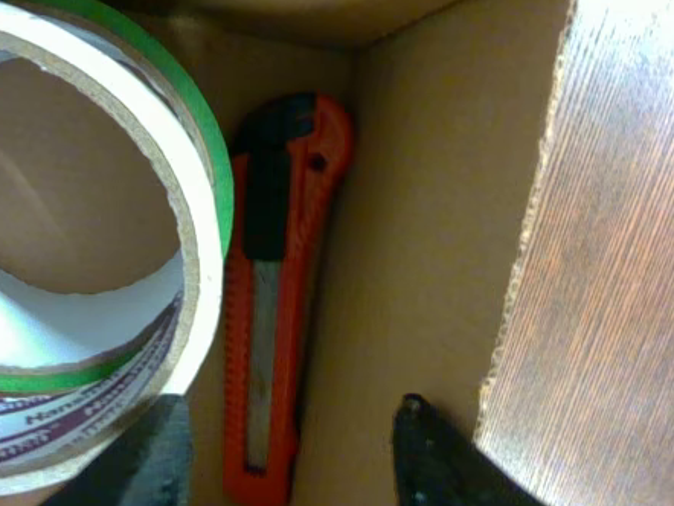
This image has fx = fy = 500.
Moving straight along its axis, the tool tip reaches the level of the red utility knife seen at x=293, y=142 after 7 cm.
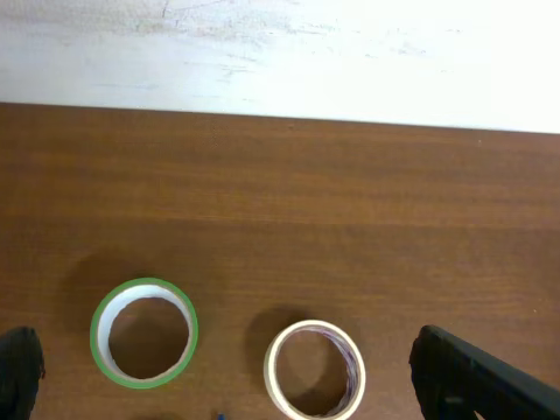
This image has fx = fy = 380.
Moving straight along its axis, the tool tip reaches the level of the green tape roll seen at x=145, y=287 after 20 cm.
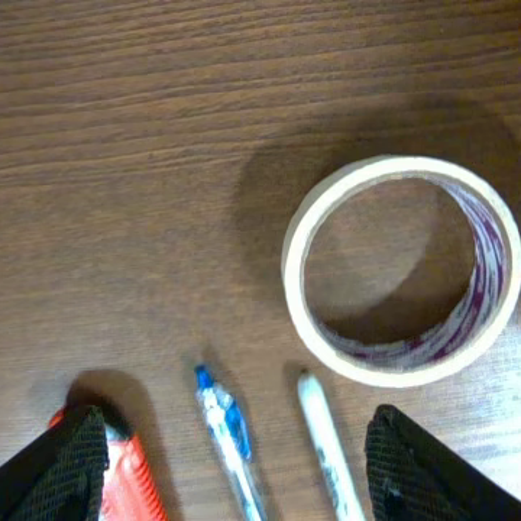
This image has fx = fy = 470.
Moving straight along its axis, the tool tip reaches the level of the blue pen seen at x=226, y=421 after 9 cm.
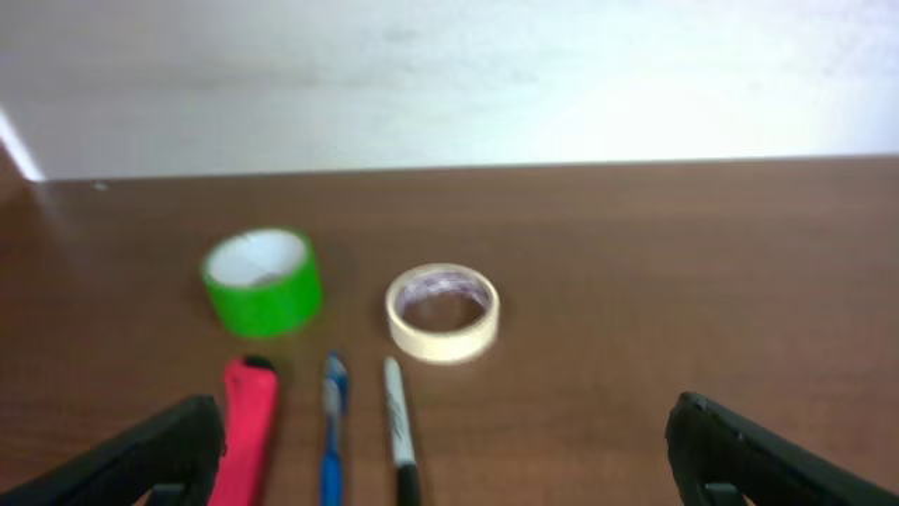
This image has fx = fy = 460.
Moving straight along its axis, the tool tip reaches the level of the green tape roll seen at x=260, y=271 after 28 cm.
